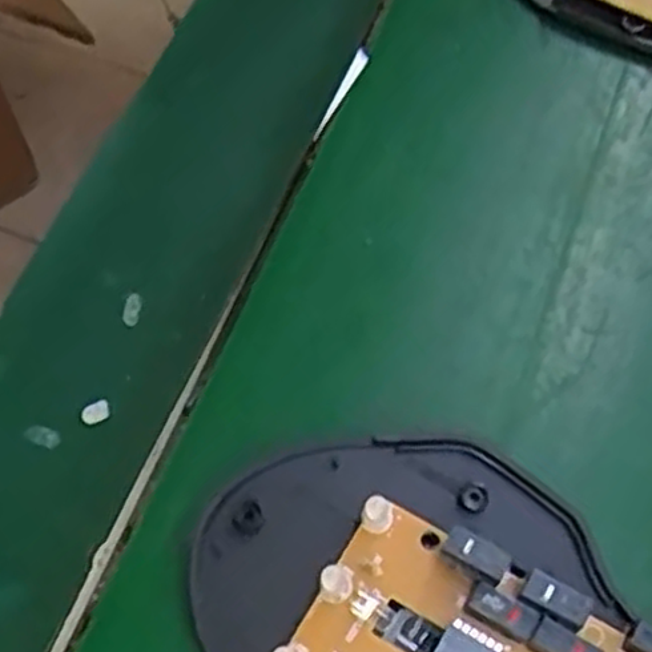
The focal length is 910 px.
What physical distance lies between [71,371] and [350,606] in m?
0.086

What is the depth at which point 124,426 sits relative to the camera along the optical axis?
208 millimetres

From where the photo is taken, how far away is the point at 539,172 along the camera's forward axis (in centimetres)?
25.0

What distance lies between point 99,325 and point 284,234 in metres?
0.054

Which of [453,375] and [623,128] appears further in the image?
[623,128]

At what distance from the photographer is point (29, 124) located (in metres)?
1.290

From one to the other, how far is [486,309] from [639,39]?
10.1 centimetres

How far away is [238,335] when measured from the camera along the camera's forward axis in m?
0.228

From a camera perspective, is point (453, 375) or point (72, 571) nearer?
point (72, 571)

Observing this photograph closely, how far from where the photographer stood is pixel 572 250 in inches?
9.19

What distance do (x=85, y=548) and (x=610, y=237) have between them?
0.149 meters

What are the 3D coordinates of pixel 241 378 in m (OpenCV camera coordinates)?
(-0.021, 0.013, 0.221)

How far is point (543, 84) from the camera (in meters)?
0.267

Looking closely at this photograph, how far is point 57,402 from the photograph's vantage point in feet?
0.689

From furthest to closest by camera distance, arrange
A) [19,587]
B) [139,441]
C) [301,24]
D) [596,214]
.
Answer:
[301,24]
[596,214]
[139,441]
[19,587]

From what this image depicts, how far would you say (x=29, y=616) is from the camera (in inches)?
7.23

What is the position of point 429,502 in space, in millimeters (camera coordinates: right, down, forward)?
(23, 39, 197)

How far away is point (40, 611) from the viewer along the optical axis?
184mm

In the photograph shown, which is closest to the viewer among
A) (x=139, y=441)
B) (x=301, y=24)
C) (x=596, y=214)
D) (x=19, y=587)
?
(x=19, y=587)

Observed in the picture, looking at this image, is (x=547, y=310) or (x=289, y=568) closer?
(x=289, y=568)

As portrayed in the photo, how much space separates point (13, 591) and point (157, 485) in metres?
0.041

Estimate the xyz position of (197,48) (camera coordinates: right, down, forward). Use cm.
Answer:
(-3.7, -7.9, 26.8)

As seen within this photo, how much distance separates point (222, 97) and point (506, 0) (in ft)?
0.302
